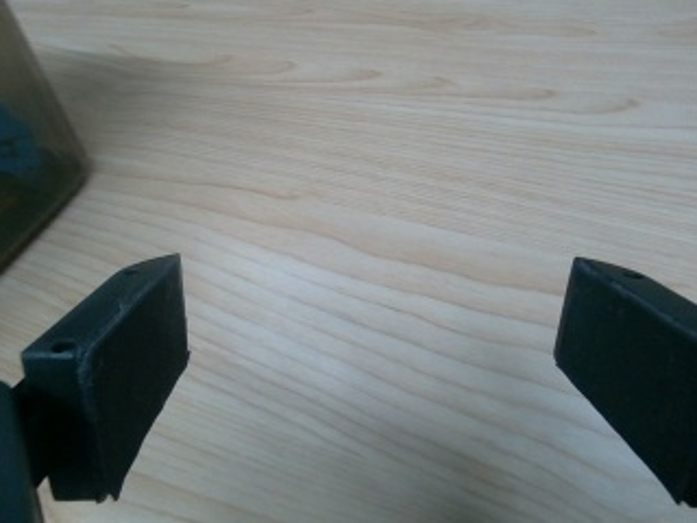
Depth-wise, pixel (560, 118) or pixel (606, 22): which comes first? pixel (560, 118)
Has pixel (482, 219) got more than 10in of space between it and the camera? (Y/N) N.
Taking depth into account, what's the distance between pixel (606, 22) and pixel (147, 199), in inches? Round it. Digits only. 10
